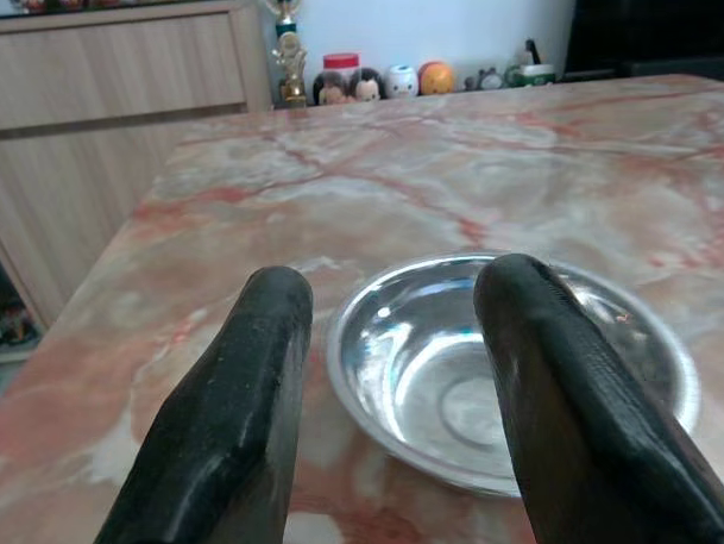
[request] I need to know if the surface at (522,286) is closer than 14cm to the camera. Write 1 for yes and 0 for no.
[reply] 1
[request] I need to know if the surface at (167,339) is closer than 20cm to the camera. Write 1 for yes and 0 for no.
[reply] 0
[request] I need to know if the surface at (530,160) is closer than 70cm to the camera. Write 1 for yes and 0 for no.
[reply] 1
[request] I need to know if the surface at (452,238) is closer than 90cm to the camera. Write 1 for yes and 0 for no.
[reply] 1
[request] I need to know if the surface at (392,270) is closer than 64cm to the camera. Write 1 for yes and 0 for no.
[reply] 1
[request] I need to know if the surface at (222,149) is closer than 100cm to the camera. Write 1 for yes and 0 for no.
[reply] 1
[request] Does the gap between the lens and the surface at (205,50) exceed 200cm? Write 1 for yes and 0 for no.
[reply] 0
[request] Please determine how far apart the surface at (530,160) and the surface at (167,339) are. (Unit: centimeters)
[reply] 40.6cm
